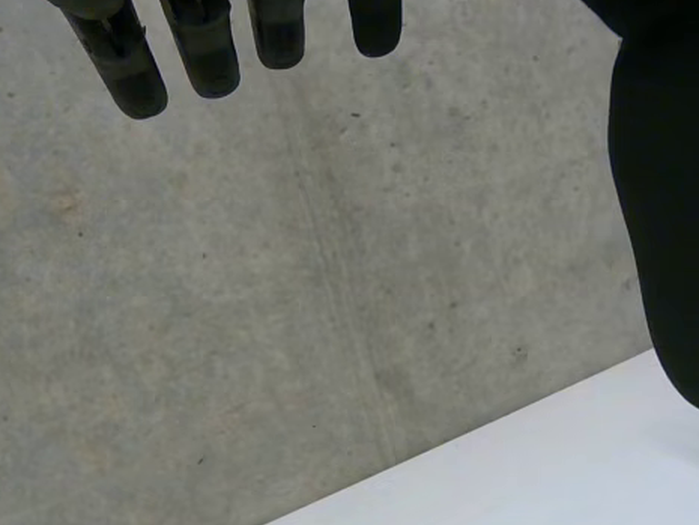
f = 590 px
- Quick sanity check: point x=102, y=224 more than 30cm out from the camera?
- yep
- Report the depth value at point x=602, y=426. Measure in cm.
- 66.7cm
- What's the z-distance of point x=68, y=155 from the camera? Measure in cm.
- 61.9cm
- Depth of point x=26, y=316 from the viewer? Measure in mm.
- 614mm
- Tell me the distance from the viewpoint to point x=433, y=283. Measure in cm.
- 73.8cm
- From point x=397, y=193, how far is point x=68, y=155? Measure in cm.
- 35.7cm
